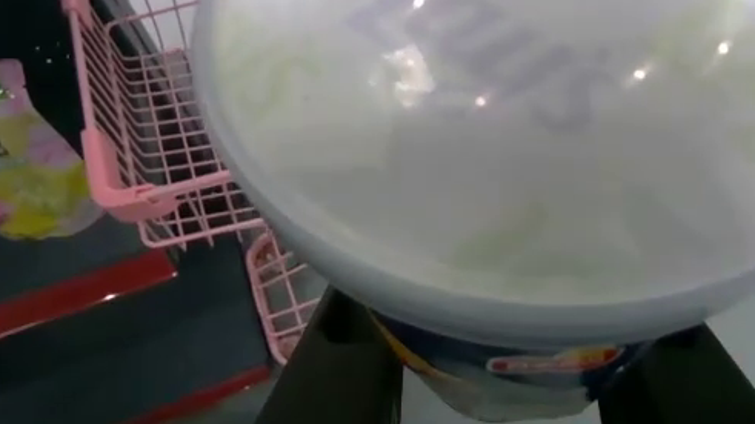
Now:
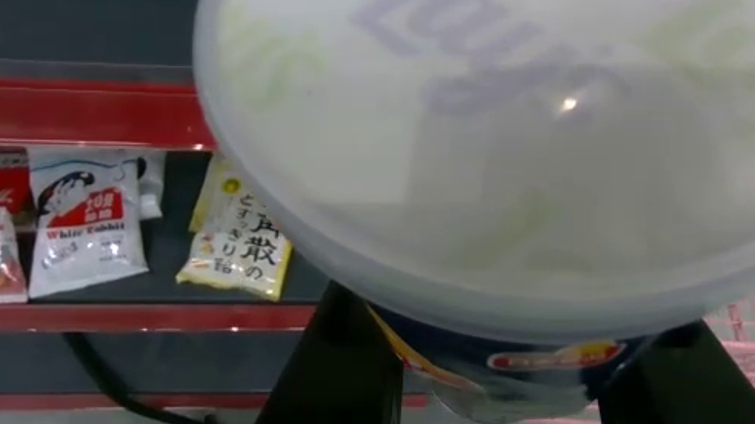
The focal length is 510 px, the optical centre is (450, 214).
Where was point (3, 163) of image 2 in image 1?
out of view
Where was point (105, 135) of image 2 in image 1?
out of view
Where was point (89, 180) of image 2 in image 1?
out of view
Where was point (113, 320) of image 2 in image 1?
out of view
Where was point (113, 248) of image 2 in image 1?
out of view
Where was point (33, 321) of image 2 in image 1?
out of view
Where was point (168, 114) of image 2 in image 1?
out of view
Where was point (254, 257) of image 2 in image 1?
out of view
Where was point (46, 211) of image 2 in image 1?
out of view
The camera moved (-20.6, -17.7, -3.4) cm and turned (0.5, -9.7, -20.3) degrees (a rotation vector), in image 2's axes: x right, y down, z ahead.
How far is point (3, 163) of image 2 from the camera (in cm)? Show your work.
Same point in image 1: out of view, so can't triangulate
Estimated depth ≈ 67.8 cm
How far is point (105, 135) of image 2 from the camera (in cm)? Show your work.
Same point in image 1: out of view, so can't triangulate
Estimated depth ≈ 29.9 cm
